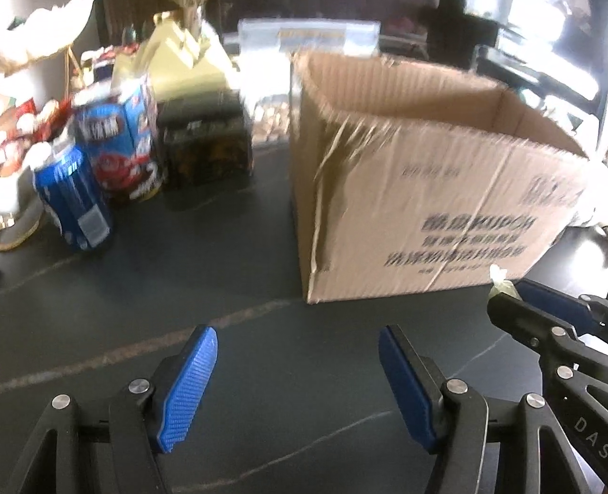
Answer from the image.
i need the depth for the surface at (213, 119)
It's about 29.6 centimeters away.

From where this photo was taken, how far away is the surface at (78, 409)?
About 5.9 centimeters from the camera.

Between the surface at (511, 156) and the surface at (516, 70), how much farther out is the latter?
The gap is 104.4 centimeters.

Is it more than 19 centimeters from the camera to the surface at (157, 219)? True or false?
true

depth from camera for the surface at (91, 46)
It's about 110.4 centimeters away.

What's the depth of the surface at (383, 199) in this frame?
About 14.6 centimeters from the camera.

